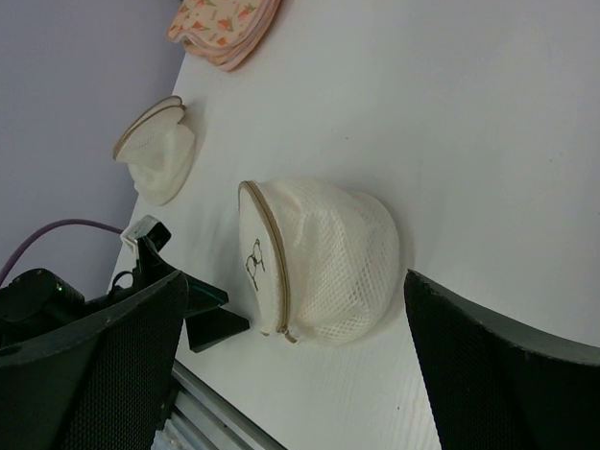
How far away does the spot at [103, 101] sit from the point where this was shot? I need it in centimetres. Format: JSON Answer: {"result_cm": 78.3}
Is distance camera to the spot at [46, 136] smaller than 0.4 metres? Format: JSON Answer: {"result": false}
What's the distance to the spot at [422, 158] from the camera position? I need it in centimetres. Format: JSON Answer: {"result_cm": 36.3}
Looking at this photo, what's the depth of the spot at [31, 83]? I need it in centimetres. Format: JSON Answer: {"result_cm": 69.1}
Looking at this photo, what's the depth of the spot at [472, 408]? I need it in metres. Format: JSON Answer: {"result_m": 0.091}
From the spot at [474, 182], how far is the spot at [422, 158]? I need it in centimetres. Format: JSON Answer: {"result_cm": 5.8}
